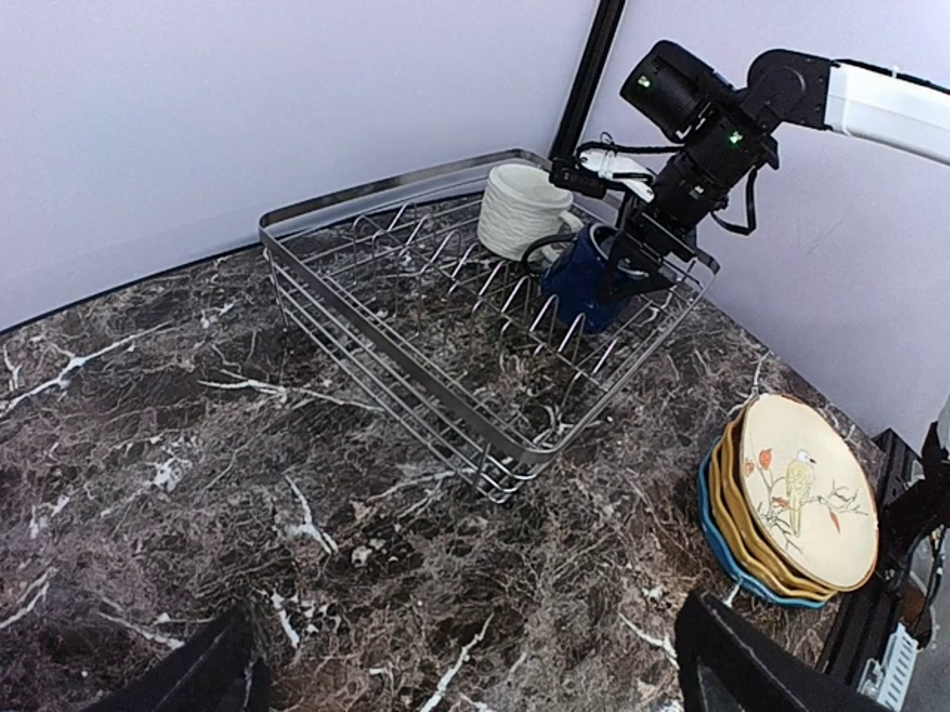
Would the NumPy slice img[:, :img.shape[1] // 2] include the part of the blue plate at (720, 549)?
no
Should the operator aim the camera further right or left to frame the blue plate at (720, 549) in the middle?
right
